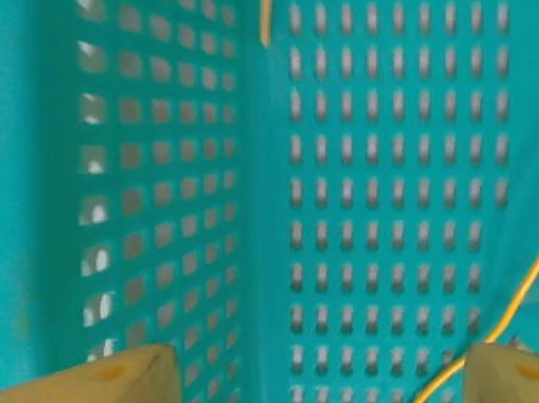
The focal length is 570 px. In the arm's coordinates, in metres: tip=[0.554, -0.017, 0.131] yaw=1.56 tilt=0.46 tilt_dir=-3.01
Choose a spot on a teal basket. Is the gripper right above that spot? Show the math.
Teal basket: at (316, 212)
Going straight down, the gripper lands at: (341, 258)
Gap right in the image ≈ -0.009 m
Gap up in the image ≈ 0.016 m
Image right, in the arm's axes = (cos(yaw), sin(yaw)) = (cos(1.56), sin(1.56)) = (0.011, 1.000)
Image up, in the arm's axes = (-sin(yaw), cos(yaw)) = (-1.000, 0.011)
Move = gap right × image right + gap up × image up = -0.009 × (0.011, 1.000) + 0.016 × (-1.000, 0.011) = (-0.016, -0.009) m
New position = tip + move = (0.554, -0.017) + (-0.016, -0.009) = (0.538, -0.026) m
Distance to move = √((-0.016)² + (-0.009)²) = 0.018 m
Lined up (within 0.02 m)? 0.018 < 0.02, so yes
